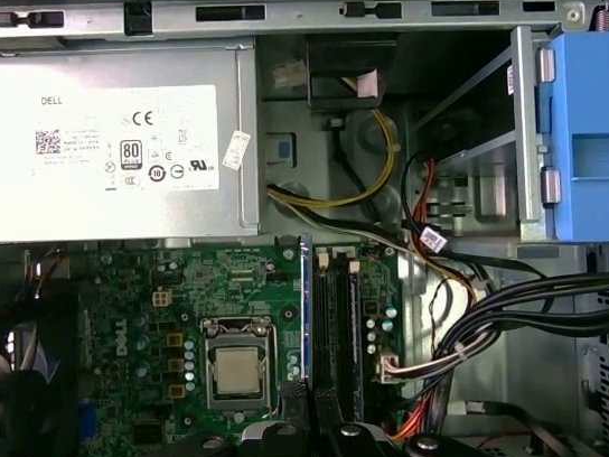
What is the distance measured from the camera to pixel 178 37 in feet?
0.566

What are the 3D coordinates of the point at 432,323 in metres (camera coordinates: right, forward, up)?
(0.095, 0.335, -0.070)

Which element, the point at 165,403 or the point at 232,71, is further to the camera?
the point at 165,403

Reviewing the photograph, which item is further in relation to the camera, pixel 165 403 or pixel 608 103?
pixel 165 403

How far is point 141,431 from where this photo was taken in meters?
0.311

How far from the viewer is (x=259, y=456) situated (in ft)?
0.311

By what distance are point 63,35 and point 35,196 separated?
2.55 inches

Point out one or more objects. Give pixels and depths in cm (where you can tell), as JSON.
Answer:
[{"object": "fan", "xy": [5, 401], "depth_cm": 20.0}, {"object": "thin blue circuit-board stick", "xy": [306, 289]}]

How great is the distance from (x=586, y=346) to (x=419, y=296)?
0.441 ft

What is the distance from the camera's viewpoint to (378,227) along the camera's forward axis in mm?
319

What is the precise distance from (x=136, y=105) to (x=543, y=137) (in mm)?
165

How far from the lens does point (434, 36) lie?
184mm

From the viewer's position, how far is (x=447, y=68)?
241 millimetres

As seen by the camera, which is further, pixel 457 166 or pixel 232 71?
pixel 457 166

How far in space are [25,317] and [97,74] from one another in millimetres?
133

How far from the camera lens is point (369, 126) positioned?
0.333m

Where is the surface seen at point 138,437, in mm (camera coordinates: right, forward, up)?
(-119, 311, -149)

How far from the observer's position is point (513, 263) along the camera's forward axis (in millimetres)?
250
